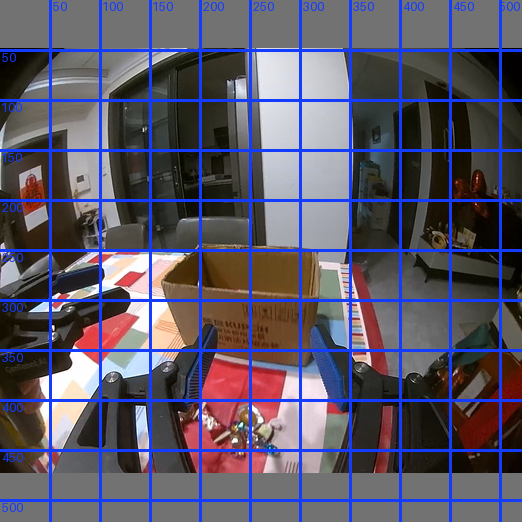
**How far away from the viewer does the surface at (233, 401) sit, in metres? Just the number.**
0.260

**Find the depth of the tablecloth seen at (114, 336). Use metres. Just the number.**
0.362

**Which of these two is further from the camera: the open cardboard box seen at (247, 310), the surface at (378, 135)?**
surface at (378, 135)

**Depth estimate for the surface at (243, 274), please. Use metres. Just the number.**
0.406

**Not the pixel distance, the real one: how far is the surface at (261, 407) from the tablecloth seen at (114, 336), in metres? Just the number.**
0.373

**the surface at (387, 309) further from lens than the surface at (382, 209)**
no

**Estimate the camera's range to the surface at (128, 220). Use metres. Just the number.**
1.743

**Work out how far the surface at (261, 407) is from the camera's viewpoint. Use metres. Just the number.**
0.251

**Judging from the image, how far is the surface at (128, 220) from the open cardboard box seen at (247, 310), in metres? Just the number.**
2.150

